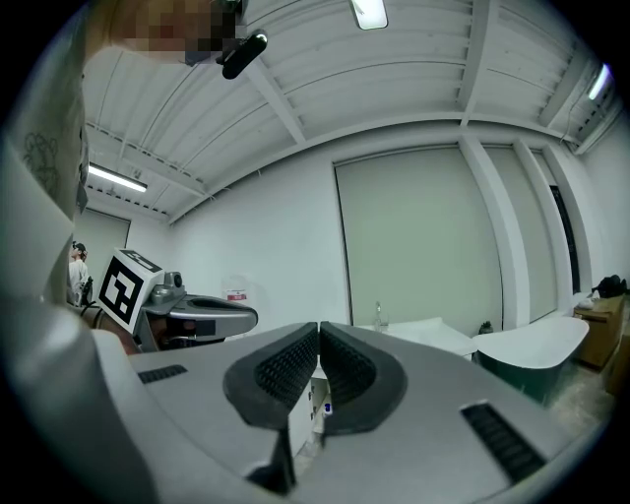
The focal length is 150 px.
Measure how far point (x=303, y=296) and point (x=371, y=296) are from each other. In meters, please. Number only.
0.62
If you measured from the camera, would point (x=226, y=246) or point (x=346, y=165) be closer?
point (x=346, y=165)
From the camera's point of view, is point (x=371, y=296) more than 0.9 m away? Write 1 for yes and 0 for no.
1
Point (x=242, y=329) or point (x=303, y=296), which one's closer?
point (x=242, y=329)
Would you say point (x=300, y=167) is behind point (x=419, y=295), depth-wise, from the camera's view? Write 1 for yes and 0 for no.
1
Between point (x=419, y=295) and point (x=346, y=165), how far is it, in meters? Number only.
1.53
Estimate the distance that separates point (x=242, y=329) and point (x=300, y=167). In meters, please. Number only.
1.79
